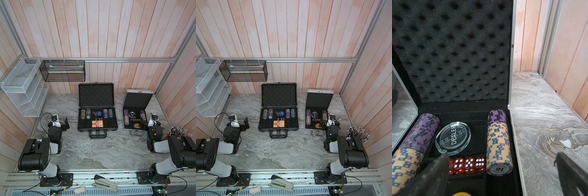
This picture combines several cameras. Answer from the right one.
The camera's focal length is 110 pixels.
<question>Does reaching the smaller silver case at [448, 51] mean moving the hand left or right?</question>
<answer>Left, judging by the image.</answer>
<question>Is moving up or moving down in the wrist cam view what aims the gripper at the smaller silver case at [448, 51]?</question>
<answer>Move up in the image.</answer>
<question>What forward distance along the gripper's axis separates the fingertips from the smaller silver case at [448, 51]?</question>
<answer>14 cm in the pointing direction.</answer>
